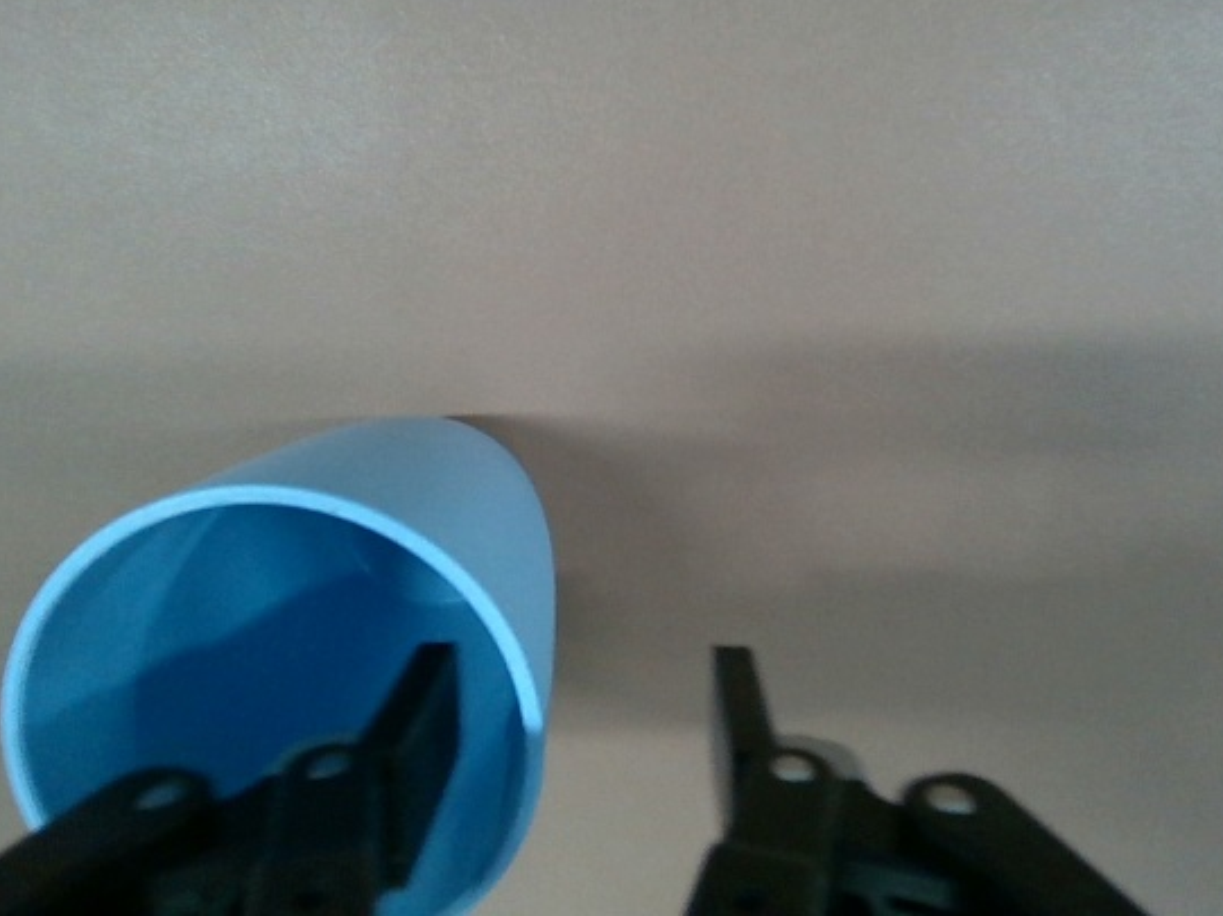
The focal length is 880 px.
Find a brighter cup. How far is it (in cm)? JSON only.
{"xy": [231, 627], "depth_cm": 18.3}
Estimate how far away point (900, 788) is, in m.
0.24
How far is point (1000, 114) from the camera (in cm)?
21.2
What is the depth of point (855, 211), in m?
0.22
